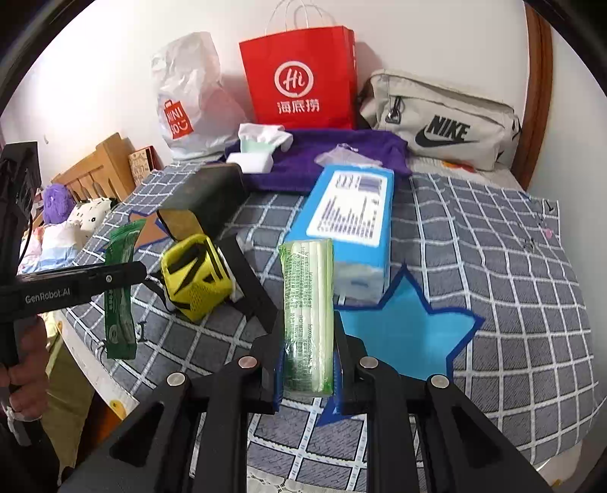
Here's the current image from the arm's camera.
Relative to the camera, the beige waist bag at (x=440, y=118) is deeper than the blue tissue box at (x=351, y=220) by 13cm.
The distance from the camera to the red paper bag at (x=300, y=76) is 37cm.
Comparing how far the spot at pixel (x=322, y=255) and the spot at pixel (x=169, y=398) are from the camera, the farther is the spot at pixel (x=322, y=255).
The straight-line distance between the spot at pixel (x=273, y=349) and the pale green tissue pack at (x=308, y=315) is 2cm.
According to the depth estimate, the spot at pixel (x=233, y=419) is 5cm from the camera.
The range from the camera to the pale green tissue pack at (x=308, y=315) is 10cm.
